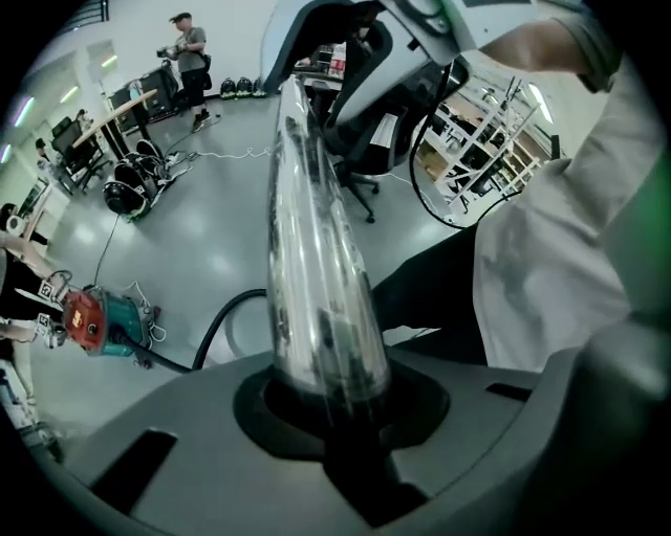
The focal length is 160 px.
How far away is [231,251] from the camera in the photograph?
2.797 ft

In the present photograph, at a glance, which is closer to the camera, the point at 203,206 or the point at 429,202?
the point at 203,206

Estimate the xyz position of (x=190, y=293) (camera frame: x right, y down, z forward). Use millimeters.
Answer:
(-817, 165, 700)

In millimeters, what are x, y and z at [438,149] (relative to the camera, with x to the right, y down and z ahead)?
(1349, -1515, 1579)

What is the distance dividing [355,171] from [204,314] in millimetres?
1126

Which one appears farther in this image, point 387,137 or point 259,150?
point 259,150

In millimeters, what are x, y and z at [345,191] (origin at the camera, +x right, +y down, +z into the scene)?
(84, -624, 1268)

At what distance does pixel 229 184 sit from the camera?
1.046 metres

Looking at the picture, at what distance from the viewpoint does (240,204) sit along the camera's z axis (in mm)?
995

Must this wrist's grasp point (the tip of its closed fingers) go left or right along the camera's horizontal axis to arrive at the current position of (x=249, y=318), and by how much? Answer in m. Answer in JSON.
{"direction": "left", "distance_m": 0.456}

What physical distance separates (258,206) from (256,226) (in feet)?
0.581

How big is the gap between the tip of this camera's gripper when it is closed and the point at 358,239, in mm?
1018

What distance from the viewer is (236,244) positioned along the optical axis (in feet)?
2.884

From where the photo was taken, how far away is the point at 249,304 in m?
0.766

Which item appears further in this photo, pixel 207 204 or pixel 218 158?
pixel 218 158

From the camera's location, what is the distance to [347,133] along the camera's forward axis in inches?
24.46

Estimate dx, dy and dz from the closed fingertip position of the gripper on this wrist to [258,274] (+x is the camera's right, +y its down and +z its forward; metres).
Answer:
(-0.442, 0.005, 0.730)

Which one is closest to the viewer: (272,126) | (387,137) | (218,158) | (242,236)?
(387,137)

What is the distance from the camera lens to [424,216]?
140.8 centimetres

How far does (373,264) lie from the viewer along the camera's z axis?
1034 mm

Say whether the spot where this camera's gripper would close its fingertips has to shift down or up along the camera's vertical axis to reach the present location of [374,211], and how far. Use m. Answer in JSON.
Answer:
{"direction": "up", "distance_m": 0.488}

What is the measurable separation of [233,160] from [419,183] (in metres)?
2.080

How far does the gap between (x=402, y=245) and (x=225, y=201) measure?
1368 mm

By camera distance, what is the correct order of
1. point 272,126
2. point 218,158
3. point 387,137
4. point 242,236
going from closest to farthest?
point 387,137
point 242,236
point 218,158
point 272,126

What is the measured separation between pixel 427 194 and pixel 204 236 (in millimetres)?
2210

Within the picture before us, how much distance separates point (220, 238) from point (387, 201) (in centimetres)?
135.7

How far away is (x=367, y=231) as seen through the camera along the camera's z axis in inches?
44.77
